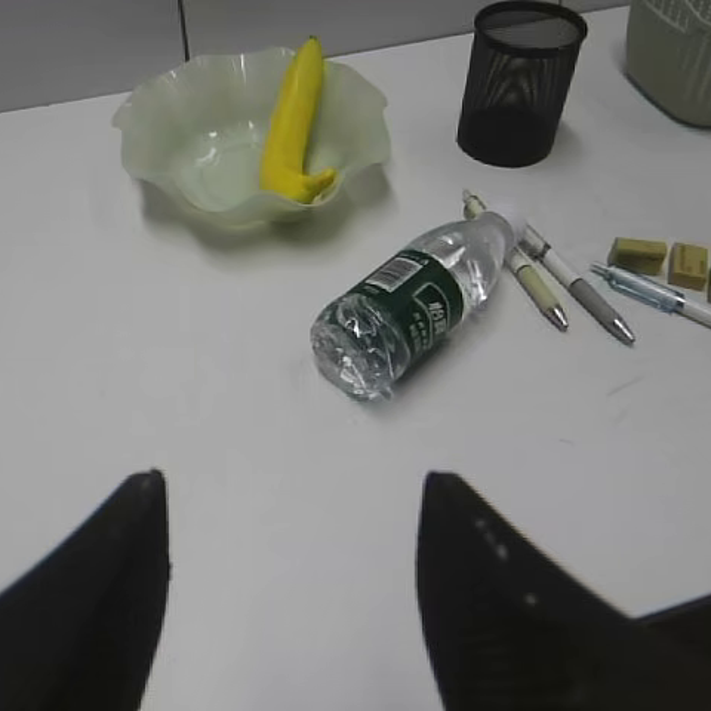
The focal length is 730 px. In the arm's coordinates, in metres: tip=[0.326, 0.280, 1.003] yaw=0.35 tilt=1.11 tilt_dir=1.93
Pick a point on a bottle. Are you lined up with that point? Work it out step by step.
Bottle: pixel (397, 314)
Spot straight below the gripper: below the image
Gap right in the image ≈ 0.063 m
Gap up in the image ≈ 0.227 m
Image right, in the arm's axes = (cos(yaw), sin(yaw)) = (cos(0.35), sin(0.35)) = (0.939, 0.343)
Image up, in the arm's axes = (-sin(yaw), cos(yaw)) = (-0.343, 0.939)
Move = gap right × image right + gap up × image up = 0.063 × (0.939, 0.343) + 0.227 × (-0.343, 0.939) = (-0.019, 0.235) m
New position = tip + move = (0.326, 0.280) + (-0.019, 0.235) = (0.307, 0.515) m
Length of the move = √((-0.019)² + 0.235²) = 0.236 m
Lined up (within 0.02 m)? 0.236 ≥ 0.02, so no
